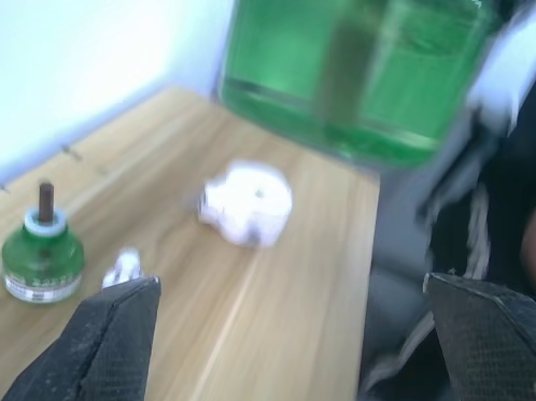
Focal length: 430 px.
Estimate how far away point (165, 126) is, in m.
0.451
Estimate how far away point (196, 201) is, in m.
0.383
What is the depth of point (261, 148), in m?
0.494
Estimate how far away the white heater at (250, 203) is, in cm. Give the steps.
Actual size ≈ 7.3 cm
Edges: (205, 185), (288, 219)
Size in the image = √((288 − 205)² + (219 − 185)²) = 90 px
Depth = focal length × actual size ÷ size in the image = 430 × 7.3 ÷ 90 = 34.9 cm
